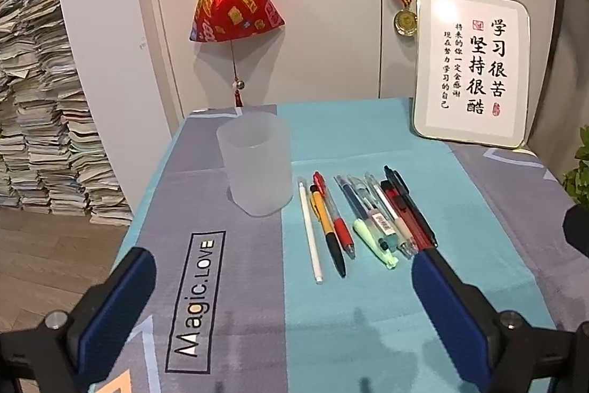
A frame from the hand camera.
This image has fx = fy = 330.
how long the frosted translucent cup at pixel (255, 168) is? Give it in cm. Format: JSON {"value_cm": 11.5}
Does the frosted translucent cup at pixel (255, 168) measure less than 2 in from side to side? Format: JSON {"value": false}
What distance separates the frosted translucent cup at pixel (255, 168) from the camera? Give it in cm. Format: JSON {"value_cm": 33.2}
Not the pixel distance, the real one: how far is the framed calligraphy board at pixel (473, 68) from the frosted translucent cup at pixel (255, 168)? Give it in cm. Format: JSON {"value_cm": 36.6}
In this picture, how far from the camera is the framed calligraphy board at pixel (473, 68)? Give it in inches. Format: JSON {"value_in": 17.0}
